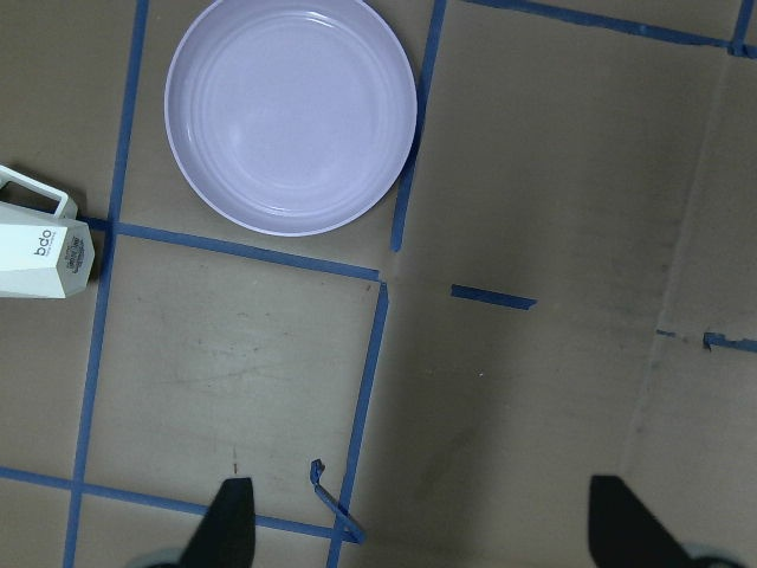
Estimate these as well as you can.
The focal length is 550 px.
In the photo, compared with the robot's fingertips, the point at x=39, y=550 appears lower.
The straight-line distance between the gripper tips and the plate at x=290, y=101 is 36.9 centimetres.
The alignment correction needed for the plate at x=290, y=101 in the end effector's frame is 8.8 centimetres to the left and 17.8 centimetres up.
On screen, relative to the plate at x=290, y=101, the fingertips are lower.
